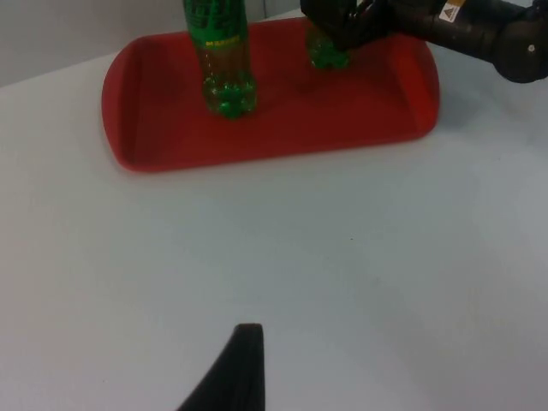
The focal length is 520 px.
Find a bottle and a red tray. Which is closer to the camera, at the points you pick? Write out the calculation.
Bottle: at (216, 21), depth ≈ 51.3 cm
Red tray: at (381, 100), depth ≈ 61.7 cm
Depths: 51.3 < 61.7
Closer to the camera: bottle
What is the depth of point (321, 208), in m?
0.52
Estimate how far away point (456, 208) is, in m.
0.51
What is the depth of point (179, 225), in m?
0.52
